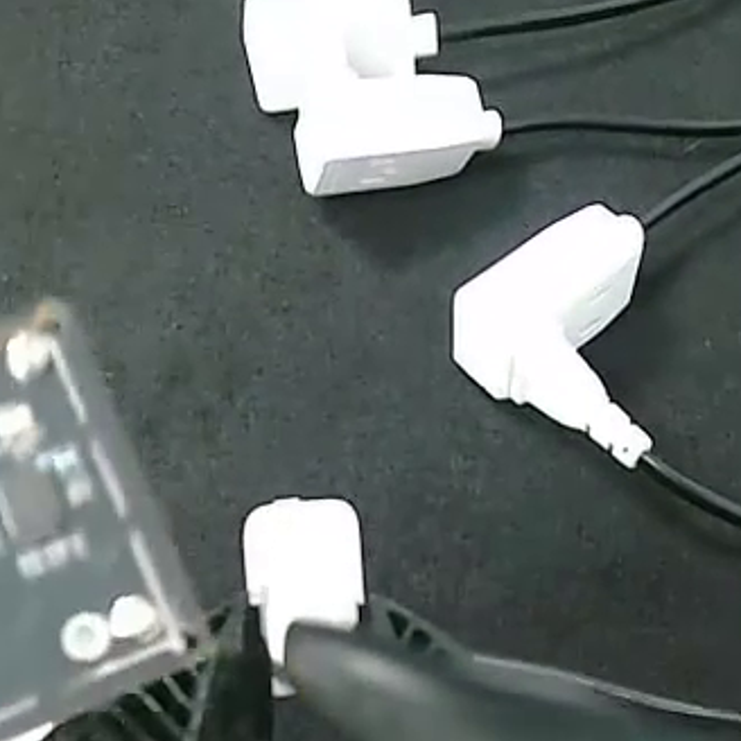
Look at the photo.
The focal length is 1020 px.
[request] Is the small white plug at 400,132 more than 1 centimeter in width?
[reply] yes
[request] Along whichever side is longest, how long is the small white plug at 400,132? Give it in centimetres. Number only.
[reply] 5.6
[request] Give me the range from the camera to the angled white connector at 525,315. Give it in centimetres. Number only.
[reply] 24.6
